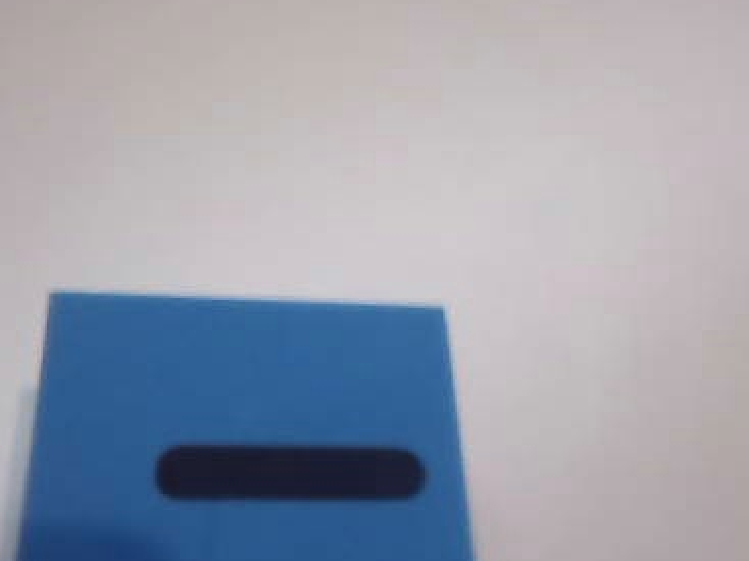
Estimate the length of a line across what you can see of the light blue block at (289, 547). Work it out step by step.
Real size ≈ 5.0 cm
Edges: (19, 547), (472, 547)
Size in the image = 472 - 19 = 453 px
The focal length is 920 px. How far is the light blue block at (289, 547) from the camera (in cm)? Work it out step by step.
Distance from the camera = focal length × real size / size in the image = 920 × 5.0 / 453 = 10.2 cm
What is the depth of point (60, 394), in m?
0.11
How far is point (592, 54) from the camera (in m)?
0.22
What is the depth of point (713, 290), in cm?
19.4
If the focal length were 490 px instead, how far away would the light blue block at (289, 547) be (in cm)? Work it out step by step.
Distance from the camera = focal length × real size / size in the image = 490 × 5.0 / 453 = 5.4 cm
